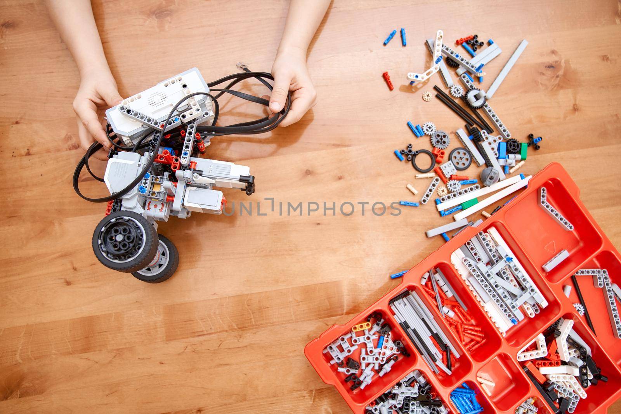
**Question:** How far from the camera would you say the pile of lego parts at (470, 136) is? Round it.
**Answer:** I'd say 20 inches.

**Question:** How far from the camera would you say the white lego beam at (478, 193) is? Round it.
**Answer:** I'd say 20 inches.

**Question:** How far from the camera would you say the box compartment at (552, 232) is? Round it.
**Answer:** I'd say 20 inches.

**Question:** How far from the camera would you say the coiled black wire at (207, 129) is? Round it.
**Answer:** I'd say 18 inches.

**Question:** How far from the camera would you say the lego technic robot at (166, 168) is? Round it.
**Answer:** I'd say 17 inches.

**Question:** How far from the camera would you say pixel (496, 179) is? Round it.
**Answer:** I'd say 20 inches.

